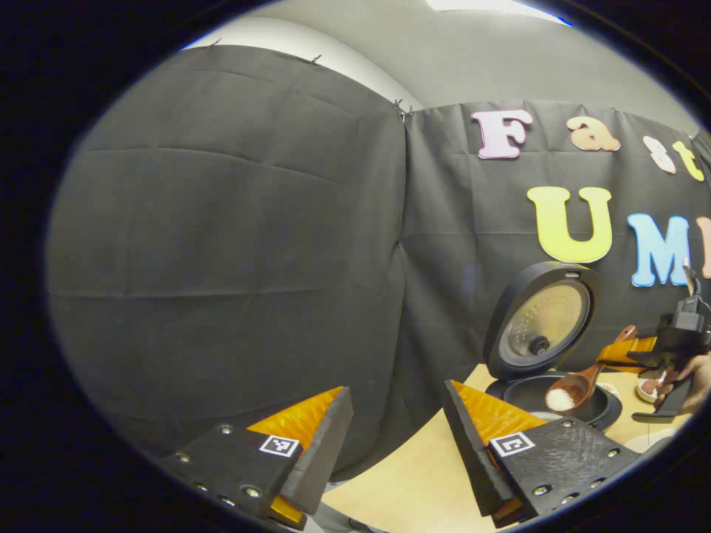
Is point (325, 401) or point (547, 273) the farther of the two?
point (547, 273)

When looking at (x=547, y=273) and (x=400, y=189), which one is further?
(x=400, y=189)

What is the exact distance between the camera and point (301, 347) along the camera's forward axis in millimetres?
674

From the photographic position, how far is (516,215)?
2.434 ft

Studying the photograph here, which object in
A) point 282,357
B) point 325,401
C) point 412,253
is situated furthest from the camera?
point 412,253

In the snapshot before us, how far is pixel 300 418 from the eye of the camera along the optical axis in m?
0.106

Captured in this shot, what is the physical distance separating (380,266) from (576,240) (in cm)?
78.2

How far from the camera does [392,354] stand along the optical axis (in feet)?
3.027

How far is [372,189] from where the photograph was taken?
0.919 meters

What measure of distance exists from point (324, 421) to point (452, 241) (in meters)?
0.918

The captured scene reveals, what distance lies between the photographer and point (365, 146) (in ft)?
2.961

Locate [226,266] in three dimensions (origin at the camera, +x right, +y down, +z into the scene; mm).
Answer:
(-341, -2, 556)

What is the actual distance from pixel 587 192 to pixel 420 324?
962mm

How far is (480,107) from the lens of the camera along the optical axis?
0.856 metres

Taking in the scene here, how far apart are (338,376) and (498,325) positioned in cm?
60.1

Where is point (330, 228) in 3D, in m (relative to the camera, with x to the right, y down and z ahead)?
(-0.085, -0.143, 0.777)

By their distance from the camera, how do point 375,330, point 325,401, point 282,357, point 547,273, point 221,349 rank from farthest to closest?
point 375,330
point 282,357
point 221,349
point 547,273
point 325,401

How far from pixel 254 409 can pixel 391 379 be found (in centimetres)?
67.0

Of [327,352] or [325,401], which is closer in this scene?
[325,401]

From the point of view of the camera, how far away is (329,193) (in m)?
0.781

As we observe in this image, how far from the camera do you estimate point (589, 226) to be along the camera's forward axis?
53.9 cm

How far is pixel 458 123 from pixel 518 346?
3.913 feet

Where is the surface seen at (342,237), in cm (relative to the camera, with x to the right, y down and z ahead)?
(-4.6, -11.0, 80.7)
